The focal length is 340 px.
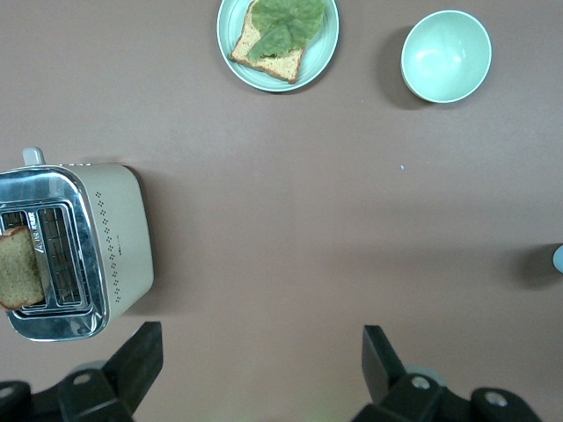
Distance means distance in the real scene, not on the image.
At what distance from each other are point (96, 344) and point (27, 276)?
0.908 feet

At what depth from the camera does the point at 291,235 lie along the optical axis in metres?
0.626

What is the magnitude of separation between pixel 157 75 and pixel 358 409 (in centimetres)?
73.7

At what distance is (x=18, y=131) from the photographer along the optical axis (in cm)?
61.9

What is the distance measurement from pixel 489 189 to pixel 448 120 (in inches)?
5.65

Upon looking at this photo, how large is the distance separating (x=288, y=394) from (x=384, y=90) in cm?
60.1

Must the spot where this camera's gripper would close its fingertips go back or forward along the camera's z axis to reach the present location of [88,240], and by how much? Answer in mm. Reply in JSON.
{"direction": "forward", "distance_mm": 300}

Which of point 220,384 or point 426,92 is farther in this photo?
point 220,384

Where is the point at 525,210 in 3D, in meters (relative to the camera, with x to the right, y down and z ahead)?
(0.428, -0.007, 0.599)

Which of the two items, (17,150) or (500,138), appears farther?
(17,150)

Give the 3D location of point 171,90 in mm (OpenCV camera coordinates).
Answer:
(-197, -218, 596)

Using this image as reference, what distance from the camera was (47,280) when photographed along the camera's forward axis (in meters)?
0.481

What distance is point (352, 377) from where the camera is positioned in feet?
2.181

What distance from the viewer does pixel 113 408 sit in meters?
0.088

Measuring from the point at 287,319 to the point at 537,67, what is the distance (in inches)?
24.26

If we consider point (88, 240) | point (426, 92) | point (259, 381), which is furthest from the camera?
point (259, 381)

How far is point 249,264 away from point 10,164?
0.483m

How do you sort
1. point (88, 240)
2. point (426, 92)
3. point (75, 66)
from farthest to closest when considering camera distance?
point (75, 66)
point (426, 92)
point (88, 240)

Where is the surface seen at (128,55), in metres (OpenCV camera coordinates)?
(-0.271, -0.278, 0.590)

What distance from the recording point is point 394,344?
2.131 ft

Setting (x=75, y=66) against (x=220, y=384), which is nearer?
(x=75, y=66)

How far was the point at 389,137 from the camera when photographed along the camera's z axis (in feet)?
1.939

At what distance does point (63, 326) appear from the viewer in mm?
490

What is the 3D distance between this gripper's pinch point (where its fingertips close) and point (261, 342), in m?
0.533

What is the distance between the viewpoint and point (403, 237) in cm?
61.7

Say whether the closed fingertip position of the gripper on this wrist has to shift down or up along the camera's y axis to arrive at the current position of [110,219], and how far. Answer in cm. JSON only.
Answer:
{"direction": "up", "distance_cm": 5.5}

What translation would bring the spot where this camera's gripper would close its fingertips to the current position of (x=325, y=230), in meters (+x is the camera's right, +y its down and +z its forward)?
(0.086, -0.033, 0.457)
